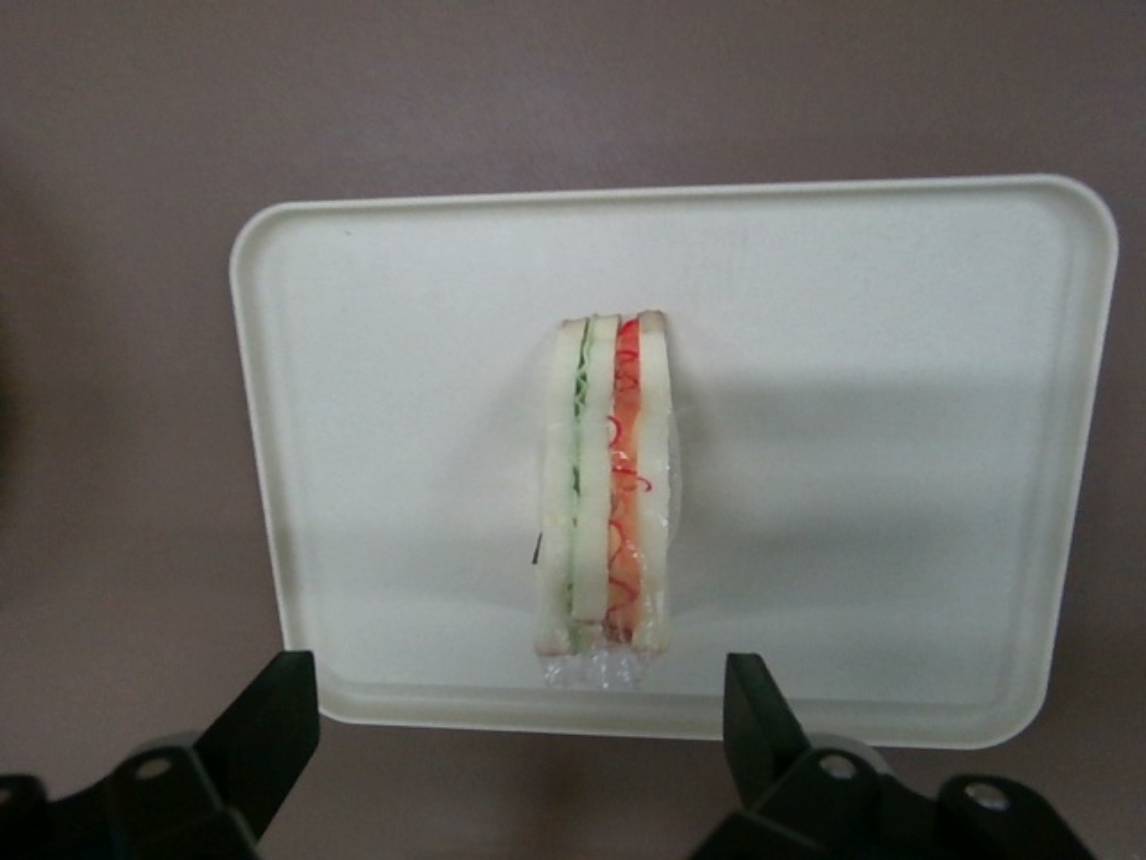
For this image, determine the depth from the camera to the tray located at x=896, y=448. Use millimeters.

From the viewpoint of this photo, the tray located at x=896, y=448 is 315mm away.

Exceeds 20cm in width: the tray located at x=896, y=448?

Yes

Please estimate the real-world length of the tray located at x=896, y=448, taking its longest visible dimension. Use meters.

At its longest, the tray located at x=896, y=448 measures roughly 0.384m.

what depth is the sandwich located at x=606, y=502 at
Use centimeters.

Along the camera's viewing axis, the sandwich located at x=606, y=502 is 26.0cm out.

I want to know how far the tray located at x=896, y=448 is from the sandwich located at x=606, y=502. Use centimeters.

As the crow flies, the tray located at x=896, y=448 to the sandwich located at x=606, y=502 is 14.6cm.

